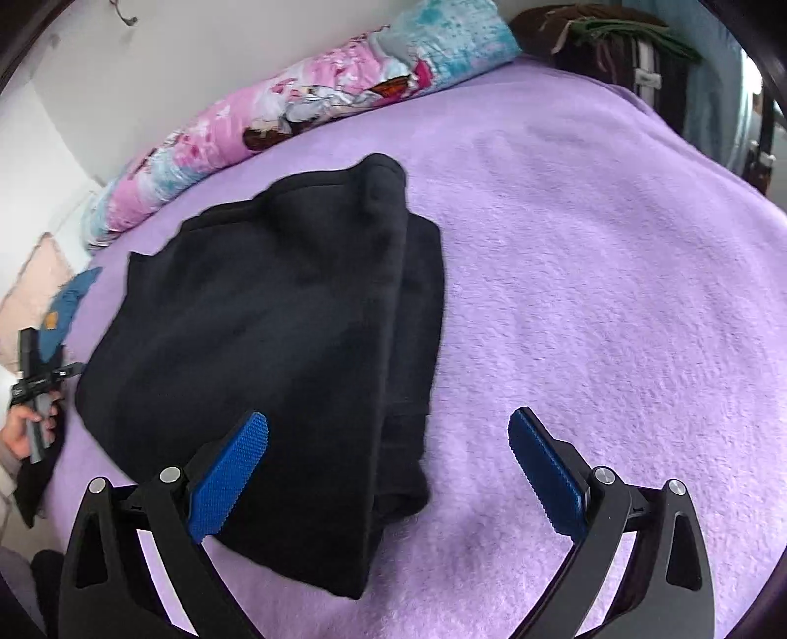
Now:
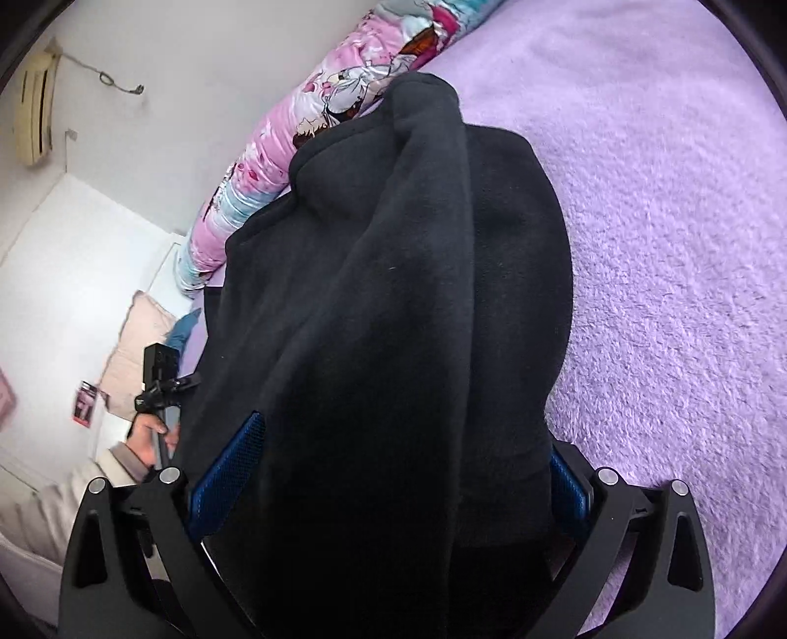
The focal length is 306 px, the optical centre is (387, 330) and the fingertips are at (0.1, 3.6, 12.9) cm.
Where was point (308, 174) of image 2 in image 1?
[285, 201]
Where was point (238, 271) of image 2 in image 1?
[187, 251]
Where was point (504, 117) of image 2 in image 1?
[432, 198]
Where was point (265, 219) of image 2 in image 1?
[226, 216]
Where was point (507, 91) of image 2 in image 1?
[442, 175]
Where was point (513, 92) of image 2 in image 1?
[447, 178]
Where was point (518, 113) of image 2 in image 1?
[442, 199]
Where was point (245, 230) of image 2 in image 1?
[204, 218]
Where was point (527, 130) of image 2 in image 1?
[443, 216]
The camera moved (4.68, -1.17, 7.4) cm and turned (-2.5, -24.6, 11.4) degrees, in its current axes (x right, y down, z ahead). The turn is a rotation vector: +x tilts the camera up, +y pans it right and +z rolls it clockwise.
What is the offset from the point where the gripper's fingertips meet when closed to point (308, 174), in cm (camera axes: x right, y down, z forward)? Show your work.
In image 1: (285, 201)
Lens distortion: too large to triangulate
Depth ~ 19.1 cm
Right of the camera ~ -5.6 cm
Down from the camera ~ -11.0 cm
From the fingertips = (right, down, depth) - fingertips = (-5.6, -11.0, 19.1) - (0.1, 3.6, 12.9) = (-5.7, -14.6, 6.2) cm
Is that point where the fingertips would close? no
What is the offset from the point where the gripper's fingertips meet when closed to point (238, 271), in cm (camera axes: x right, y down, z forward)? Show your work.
In image 1: (187, 251)
Lens distortion: too large to triangulate
Depth ~ 29.0 cm
Right of the camera ~ -15.7 cm
Down from the camera ~ -6.2 cm
From the fingertips = (right, down, depth) - fingertips = (-15.7, -6.2, 29.0) - (0.1, 3.6, 12.9) = (-15.8, -9.8, 16.1) cm
Is that point where the fingertips would close? no
